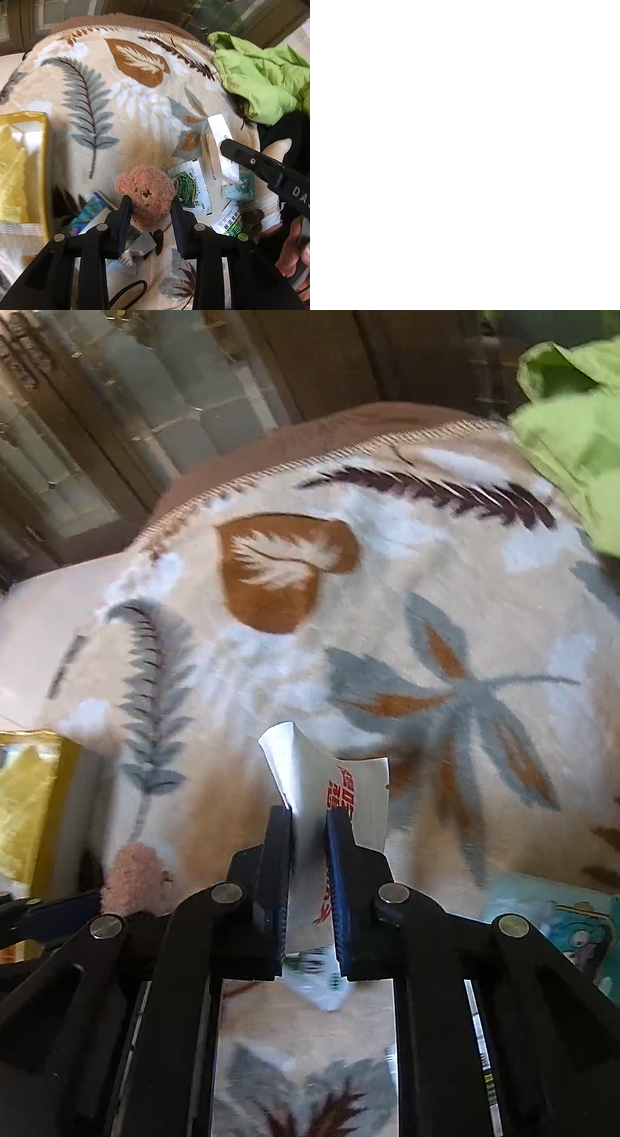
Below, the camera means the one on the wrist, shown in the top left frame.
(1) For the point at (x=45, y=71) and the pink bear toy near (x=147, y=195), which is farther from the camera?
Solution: point at (x=45, y=71)
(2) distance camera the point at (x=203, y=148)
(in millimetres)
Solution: 241
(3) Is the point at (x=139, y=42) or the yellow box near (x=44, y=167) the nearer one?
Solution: yellow box near (x=44, y=167)
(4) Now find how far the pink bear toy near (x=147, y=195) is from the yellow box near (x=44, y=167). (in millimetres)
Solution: 98
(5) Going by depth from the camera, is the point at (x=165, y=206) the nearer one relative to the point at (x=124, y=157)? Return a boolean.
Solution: True
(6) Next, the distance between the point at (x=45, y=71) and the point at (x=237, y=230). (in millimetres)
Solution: 429
